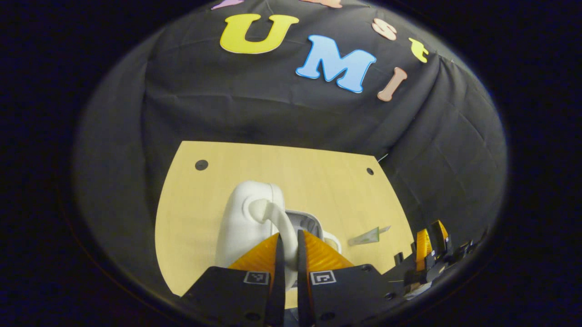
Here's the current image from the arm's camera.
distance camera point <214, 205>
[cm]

45.5

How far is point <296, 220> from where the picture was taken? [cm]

48.0

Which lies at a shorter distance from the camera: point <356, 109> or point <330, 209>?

point <330, 209>

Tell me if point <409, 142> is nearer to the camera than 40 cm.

no

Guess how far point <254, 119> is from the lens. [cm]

77.1

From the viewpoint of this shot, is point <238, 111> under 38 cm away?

no

